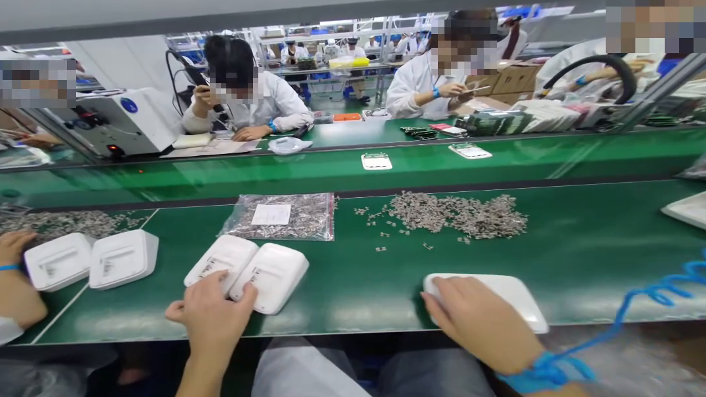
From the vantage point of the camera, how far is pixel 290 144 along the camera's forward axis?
783mm

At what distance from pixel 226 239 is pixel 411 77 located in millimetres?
1211

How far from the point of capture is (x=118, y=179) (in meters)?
0.797

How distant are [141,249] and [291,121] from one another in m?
0.873

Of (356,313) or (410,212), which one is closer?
(356,313)

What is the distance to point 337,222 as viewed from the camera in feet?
1.567

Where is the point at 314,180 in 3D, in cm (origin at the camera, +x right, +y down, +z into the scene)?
(-26.8, -16.0, 137.3)

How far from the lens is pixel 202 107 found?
2.488 ft

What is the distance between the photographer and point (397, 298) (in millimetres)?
356

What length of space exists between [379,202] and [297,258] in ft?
0.907

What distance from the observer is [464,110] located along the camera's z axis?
1447 mm

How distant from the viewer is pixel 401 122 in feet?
3.595

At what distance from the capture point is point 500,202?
1.631 feet

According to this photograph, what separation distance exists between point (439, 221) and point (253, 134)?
2.864 feet

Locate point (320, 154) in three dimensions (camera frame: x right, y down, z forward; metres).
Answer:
(-0.202, -0.351, 1.231)

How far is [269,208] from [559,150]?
1.283m

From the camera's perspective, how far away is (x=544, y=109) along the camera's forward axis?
91.0 centimetres

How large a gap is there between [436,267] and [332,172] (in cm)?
108.7

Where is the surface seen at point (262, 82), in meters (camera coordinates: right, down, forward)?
(-0.405, -0.687, 0.870)
